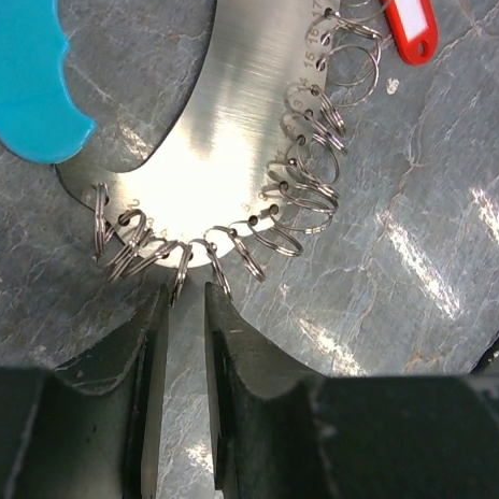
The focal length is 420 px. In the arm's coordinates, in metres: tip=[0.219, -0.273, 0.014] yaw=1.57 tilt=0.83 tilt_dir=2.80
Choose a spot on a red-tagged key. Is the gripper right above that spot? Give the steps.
Red-tagged key: pixel (410, 12)
Where the gripper would land: (180, 291)
Offset right in the image ≈ 0.097 m
Offset up in the image ≈ 0.108 m
Image right, in the arm's axes = (cos(yaw), sin(yaw)) = (cos(1.57), sin(1.57)) = (0.001, 1.000)
Image up, in the arm's axes = (-sin(yaw), cos(yaw)) = (-1.000, 0.001)
Move = offset right × image right + offset up × image up = 0.097 × (0.001, 1.000) + 0.108 × (-1.000, 0.001) = (-0.108, 0.097) m
New position = tip + move = (0.219, -0.273) + (-0.108, 0.097) = (0.111, -0.176) m
Distance to move = √((-0.108)² + 0.097²) = 0.145 m
Lined up (within 0.02 m)? 0.145 ≥ 0.02, so no
